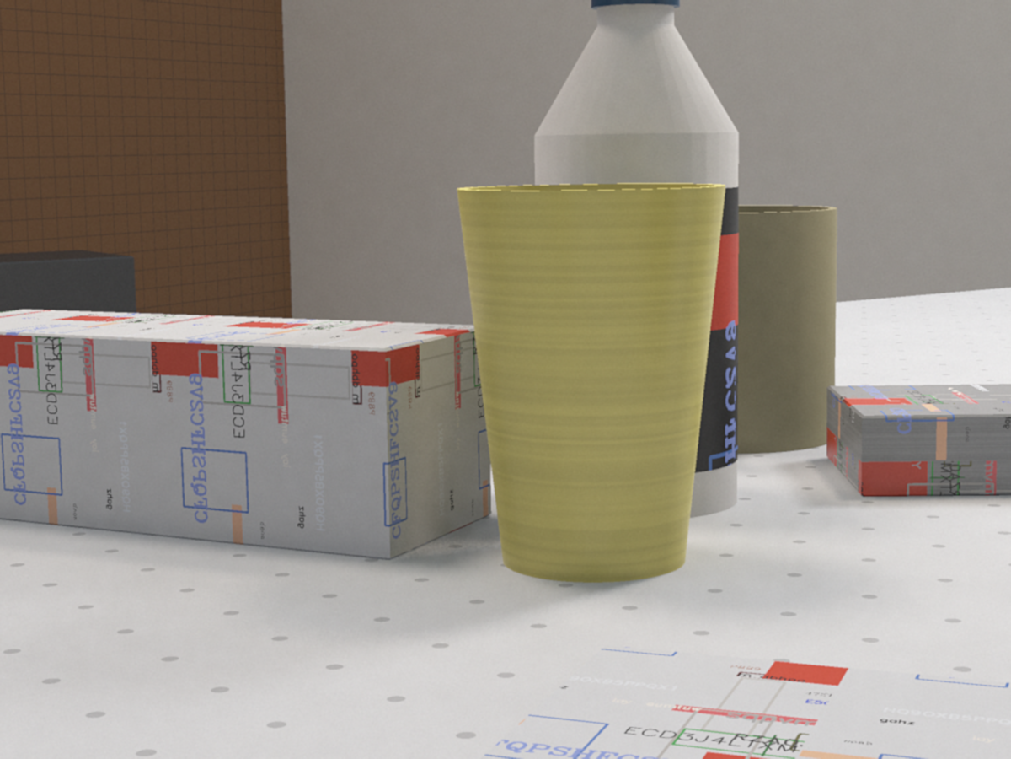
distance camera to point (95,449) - 56.2 centimeters
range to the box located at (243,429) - 53.5 centimeters
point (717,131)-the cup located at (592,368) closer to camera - the cup located at (592,368)
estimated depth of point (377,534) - 51.9 centimeters
